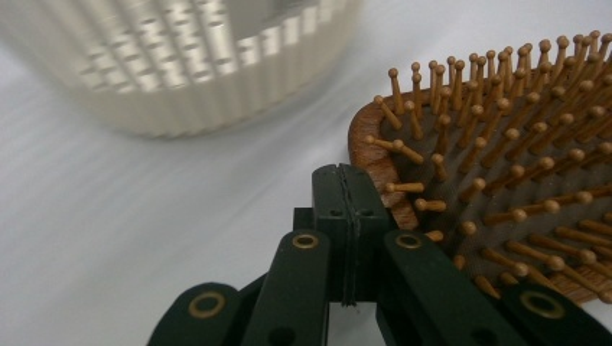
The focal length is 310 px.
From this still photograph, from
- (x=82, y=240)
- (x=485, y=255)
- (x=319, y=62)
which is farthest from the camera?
(x=319, y=62)

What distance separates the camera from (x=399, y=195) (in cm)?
9.4

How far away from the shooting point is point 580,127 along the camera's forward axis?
0.10 meters

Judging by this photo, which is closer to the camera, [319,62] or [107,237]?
[107,237]

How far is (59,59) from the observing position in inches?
3.42

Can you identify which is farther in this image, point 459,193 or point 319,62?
point 319,62

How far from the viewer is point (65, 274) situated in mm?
101

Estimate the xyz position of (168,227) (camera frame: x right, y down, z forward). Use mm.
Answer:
(-48, 19, 109)

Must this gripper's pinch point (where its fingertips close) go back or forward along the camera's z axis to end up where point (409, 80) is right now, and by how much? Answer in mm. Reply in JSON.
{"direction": "forward", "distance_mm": 29}

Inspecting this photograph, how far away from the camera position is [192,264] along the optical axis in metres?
0.10

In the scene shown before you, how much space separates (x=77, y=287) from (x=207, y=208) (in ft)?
0.15

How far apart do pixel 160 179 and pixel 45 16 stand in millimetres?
59

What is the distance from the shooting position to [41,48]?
8.5cm

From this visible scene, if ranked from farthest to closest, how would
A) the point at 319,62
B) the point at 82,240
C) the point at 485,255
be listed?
1. the point at 319,62
2. the point at 82,240
3. the point at 485,255

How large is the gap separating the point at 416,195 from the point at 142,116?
9.6 cm

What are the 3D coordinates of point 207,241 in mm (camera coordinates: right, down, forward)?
(-34, 23, 107)

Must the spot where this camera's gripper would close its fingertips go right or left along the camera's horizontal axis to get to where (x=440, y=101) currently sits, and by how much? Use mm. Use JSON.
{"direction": "right", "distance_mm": 35}

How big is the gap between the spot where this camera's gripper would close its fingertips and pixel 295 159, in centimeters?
2.1

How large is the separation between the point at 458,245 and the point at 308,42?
8.5 cm

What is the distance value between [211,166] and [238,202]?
0.02 meters

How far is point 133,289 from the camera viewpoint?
0.10 meters

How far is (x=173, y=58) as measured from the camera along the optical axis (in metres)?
0.09

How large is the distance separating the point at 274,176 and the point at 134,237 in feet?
0.17

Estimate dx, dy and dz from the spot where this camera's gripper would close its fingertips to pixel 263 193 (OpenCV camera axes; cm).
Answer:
(-2.5, 0.0, 0.2)

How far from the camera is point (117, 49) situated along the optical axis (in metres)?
0.08

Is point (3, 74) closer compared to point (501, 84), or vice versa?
point (501, 84)

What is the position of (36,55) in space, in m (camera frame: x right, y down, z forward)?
(-0.076, -0.033, 0.088)
